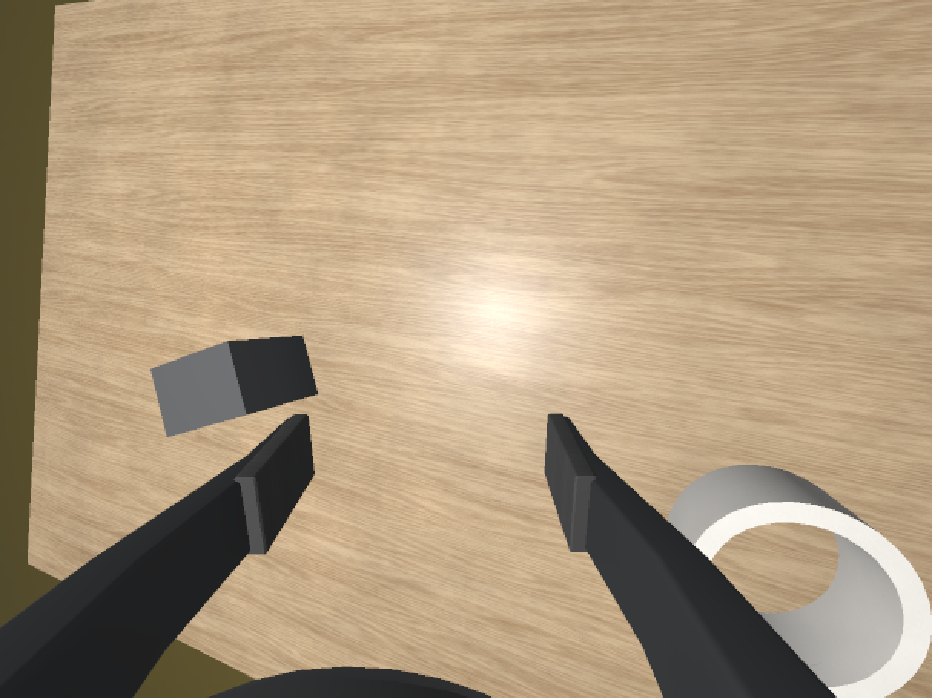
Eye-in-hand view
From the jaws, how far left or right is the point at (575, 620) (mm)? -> 85 mm to the right.
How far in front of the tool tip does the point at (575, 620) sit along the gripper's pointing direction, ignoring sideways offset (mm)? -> ~72 mm.
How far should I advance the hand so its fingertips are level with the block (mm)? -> ~104 mm.
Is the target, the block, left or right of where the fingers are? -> Left.
